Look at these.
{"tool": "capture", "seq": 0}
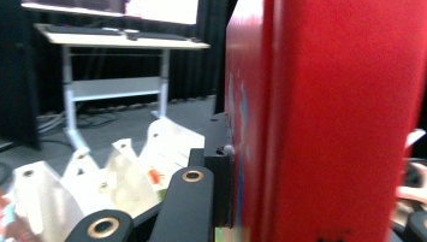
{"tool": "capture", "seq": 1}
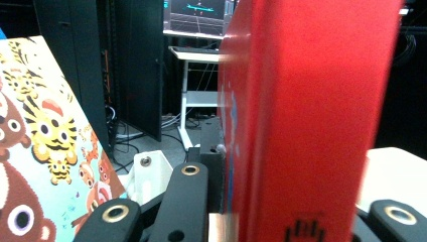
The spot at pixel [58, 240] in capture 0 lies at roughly 31 centimeters from the camera.
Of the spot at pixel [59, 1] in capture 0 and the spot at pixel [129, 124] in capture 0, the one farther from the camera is the spot at pixel [129, 124] in capture 0.
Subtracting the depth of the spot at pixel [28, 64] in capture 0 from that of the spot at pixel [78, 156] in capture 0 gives -104 centimeters.
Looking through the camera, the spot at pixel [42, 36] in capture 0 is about 170 centimeters away.
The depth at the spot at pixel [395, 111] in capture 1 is 136 centimeters.
